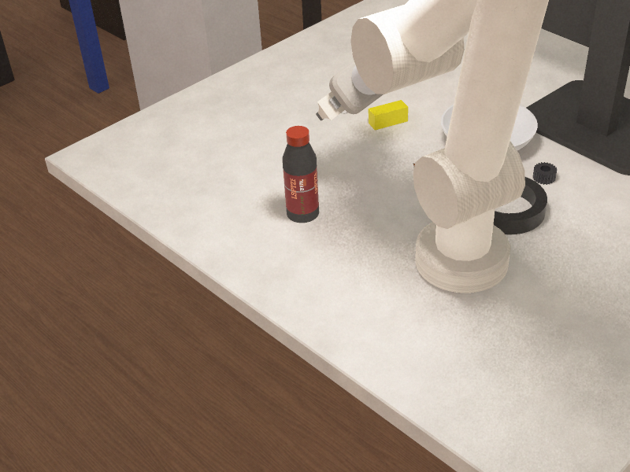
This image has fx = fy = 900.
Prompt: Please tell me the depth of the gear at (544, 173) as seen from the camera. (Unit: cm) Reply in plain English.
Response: I'd say 127 centimeters.

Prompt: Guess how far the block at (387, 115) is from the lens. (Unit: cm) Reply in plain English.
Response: Looks like 139 centimeters.

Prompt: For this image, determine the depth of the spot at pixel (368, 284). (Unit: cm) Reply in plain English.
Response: The depth is 113 centimeters.

